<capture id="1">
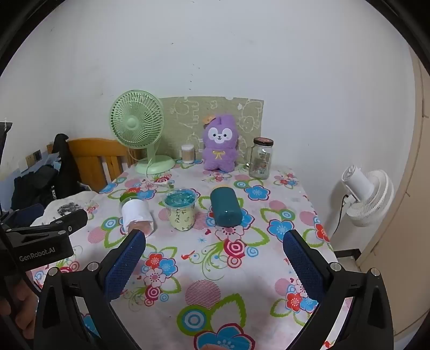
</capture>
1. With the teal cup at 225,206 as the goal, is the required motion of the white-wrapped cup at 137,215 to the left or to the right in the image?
right
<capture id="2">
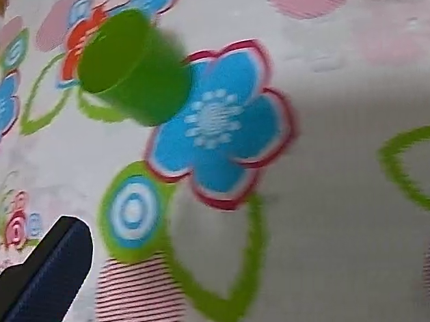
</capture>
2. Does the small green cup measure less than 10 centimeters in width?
yes
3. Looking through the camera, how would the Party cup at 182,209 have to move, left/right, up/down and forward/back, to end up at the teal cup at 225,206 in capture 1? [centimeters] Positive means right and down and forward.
(9.1, -0.2, 3.2)
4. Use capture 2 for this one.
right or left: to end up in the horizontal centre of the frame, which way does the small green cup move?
right
